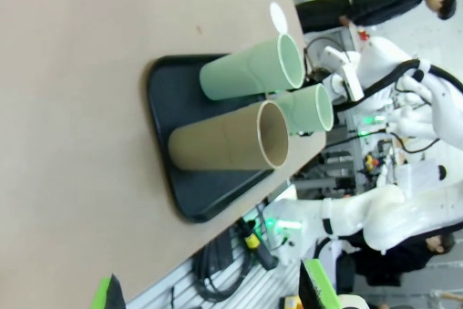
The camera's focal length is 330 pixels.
longest extent of the cup near <270, 67>	17 centimetres
the cup near <270, 67> est. width	7 centimetres
distance the cup near <270, 67> to the tray near <179, 102>	15 centimetres
